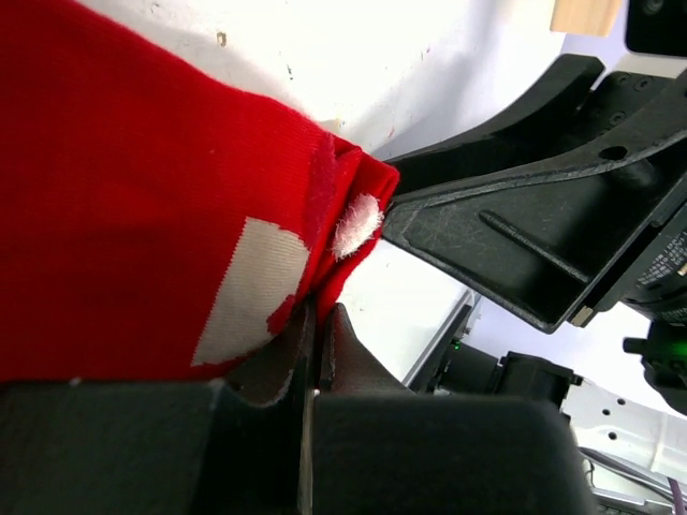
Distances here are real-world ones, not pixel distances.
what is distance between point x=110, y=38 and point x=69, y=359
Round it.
Roughly 0.06 m.

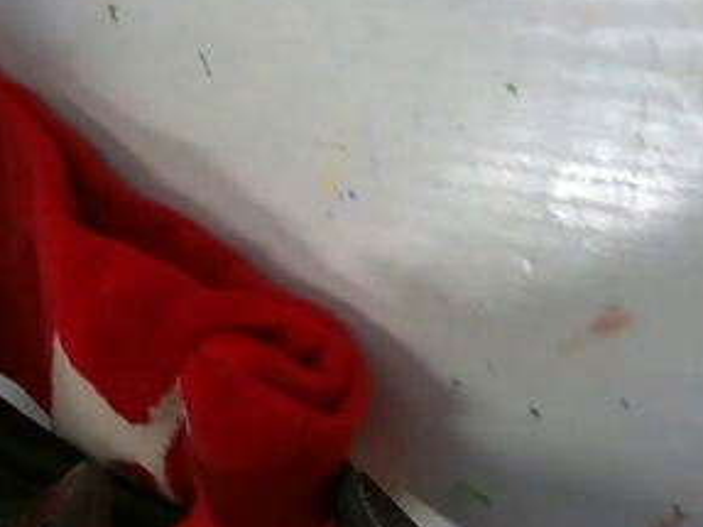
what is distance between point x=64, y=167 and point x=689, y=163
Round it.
Roughly 0.12 m.

